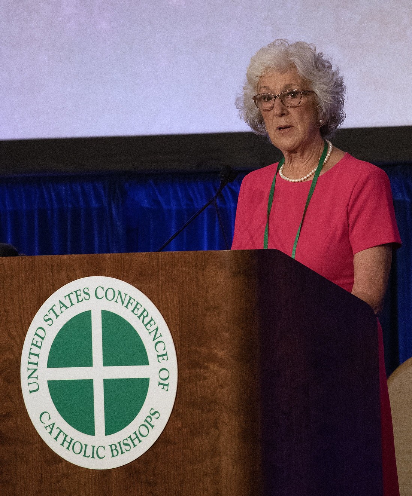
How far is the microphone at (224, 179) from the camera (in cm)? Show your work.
Edge pixels: (228, 165), (159, 251)
True size across the view ≈ 26.2 cm
Size in the image = √((228 − 159)² + (251 − 165)²) = 110 px
Focal length ≈ 3170 px
Depth = focal length × true size / size in the image = 3170 × 26.2 / 110 = 755.0 cm
